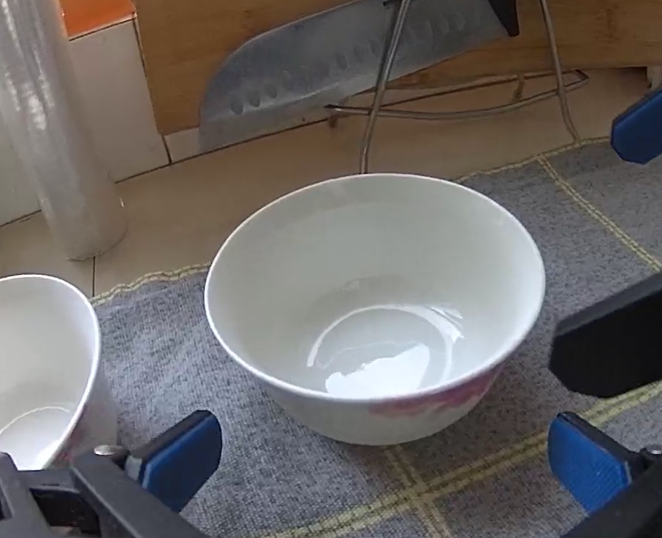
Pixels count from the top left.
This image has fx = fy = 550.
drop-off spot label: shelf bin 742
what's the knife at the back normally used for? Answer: cutting food
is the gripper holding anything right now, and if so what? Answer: nothing, it's empty
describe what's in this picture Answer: Two white bowls sit on a grey cloth with yellow lines, with a knife, a wire rack, a wooden board and a clear plastic roll behind them and blue-tipped gripper fingers in the foreground.
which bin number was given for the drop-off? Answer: The drop-off is bin 742.
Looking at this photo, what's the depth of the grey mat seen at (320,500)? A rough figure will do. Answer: Estimated at 17 cm.
